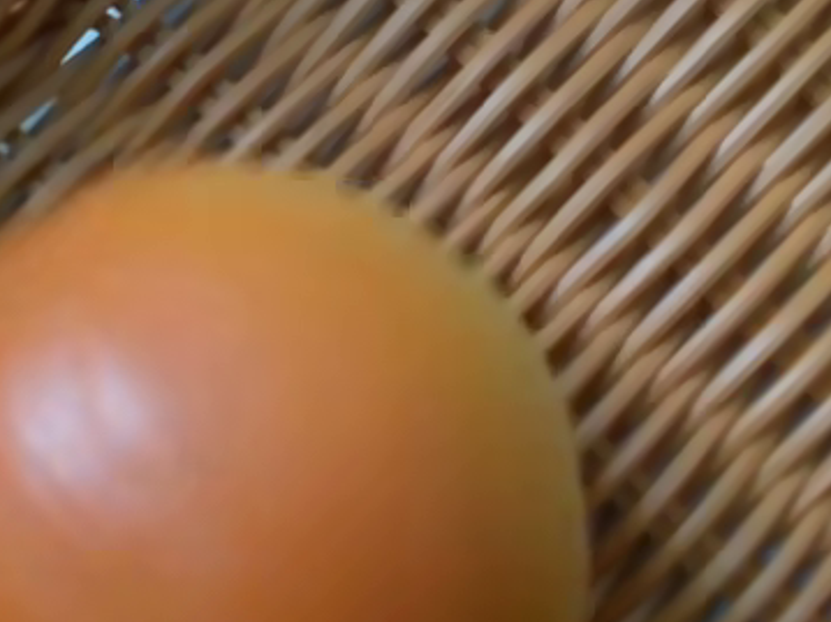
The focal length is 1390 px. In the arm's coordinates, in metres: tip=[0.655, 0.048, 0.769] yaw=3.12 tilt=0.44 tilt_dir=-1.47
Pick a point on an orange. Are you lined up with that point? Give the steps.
Orange: pixel (214, 472)
Going straight down, the gripper lands at: (311, 584)
Error right in the image ≈ -0.007 m
Error up in the image ≈ 0.010 m
Image right, in the arm's axes = (cos(yaw), sin(yaw)) = (cos(3.12), sin(3.12)) = (-1.000, 0.022)
Image up, in the arm's axes = (-sin(yaw), cos(yaw)) = (-0.022, -1.000)
Move = error right * image right + error up * image up = -0.007 * (-1.000, 0.022) + 0.010 * (-0.022, -1.000) = (0.007, -0.010) m
Goal = tip + move = (0.655, 0.048) + (0.007, -0.010) = (0.662, 0.038) m
Distance to move = sqrt(0.007^2 + (-0.010)^2) = 0.012 m
Lined up (within 0.02 m)? 0.012 < 0.02, so yes
